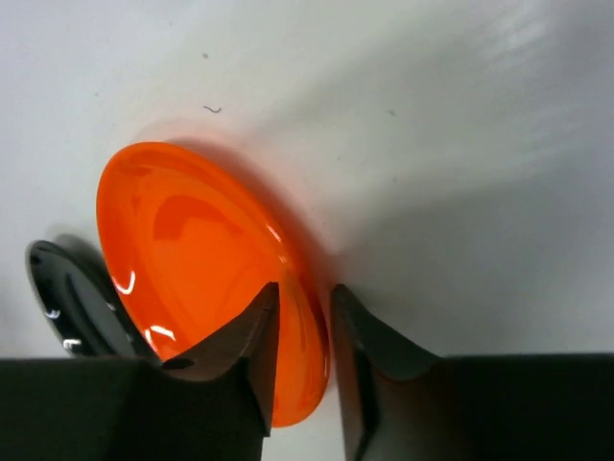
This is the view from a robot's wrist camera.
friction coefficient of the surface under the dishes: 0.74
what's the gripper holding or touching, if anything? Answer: fingers at the orange dish's rim, grip unclear
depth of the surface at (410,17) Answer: ~0.095 m
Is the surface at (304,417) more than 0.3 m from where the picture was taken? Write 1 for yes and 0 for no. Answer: 0
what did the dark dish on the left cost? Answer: can't tell from the photo
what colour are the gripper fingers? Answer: The gripper fingers are black.
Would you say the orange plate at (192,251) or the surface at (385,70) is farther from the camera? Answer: the orange plate at (192,251)
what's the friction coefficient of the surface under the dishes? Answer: 0.74
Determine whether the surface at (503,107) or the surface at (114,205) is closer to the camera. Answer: the surface at (503,107)
